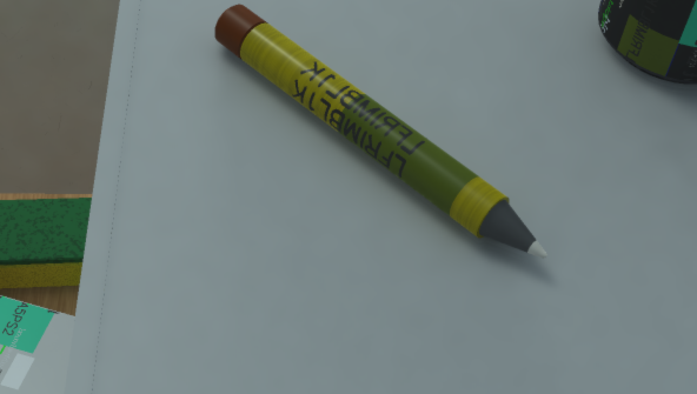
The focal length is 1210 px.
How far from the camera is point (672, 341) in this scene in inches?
12.66

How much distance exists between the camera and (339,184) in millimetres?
347

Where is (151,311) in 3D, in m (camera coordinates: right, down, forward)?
(-0.051, 0.029, 0.310)

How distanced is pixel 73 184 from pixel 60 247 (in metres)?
0.55

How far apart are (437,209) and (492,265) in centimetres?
2.4

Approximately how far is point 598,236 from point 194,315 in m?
0.12

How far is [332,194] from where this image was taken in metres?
0.34

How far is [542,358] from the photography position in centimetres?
31.4

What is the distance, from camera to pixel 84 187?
140.9 cm

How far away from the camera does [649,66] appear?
386mm

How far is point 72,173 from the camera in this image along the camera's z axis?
54.69 inches

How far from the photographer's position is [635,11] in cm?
37.8

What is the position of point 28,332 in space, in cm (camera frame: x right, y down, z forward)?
(-13.2, 5.6, 50.1)
